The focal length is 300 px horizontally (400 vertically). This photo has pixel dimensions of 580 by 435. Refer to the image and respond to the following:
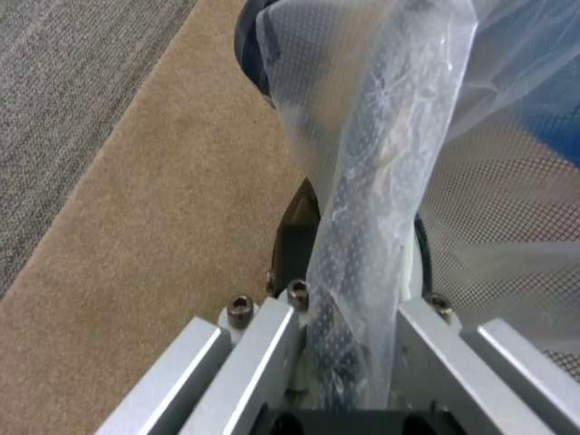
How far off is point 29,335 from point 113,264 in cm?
9.4

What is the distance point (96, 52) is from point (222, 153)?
213 millimetres

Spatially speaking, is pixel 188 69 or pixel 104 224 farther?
pixel 188 69

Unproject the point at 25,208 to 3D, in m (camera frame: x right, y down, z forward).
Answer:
(-0.313, -0.011, 0.345)

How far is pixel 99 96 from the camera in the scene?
16.23 inches

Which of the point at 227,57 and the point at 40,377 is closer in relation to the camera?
the point at 40,377

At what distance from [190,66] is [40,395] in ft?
1.257

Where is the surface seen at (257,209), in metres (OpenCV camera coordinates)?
(-0.048, -0.012, 0.452)

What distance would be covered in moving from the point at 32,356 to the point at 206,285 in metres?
0.187

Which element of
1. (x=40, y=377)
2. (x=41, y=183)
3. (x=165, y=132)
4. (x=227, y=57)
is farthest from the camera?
(x=227, y=57)

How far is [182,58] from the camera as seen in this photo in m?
0.479

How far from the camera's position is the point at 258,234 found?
1.446ft

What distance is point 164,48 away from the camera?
0.474 metres

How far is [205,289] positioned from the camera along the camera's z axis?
0.389 metres

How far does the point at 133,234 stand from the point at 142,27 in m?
0.275

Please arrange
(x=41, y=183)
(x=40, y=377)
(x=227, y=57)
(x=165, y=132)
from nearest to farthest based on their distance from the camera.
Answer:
1. (x=40, y=377)
2. (x=41, y=183)
3. (x=165, y=132)
4. (x=227, y=57)

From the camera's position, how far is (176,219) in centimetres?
40.3

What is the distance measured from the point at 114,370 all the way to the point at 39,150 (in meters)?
0.230

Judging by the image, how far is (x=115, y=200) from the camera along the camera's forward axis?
37.7cm

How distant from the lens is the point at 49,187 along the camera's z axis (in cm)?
35.9

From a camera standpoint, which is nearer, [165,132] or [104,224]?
[104,224]

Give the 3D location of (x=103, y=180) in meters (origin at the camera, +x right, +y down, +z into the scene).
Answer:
(-0.240, -0.038, 0.378)

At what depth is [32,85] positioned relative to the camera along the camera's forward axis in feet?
1.273
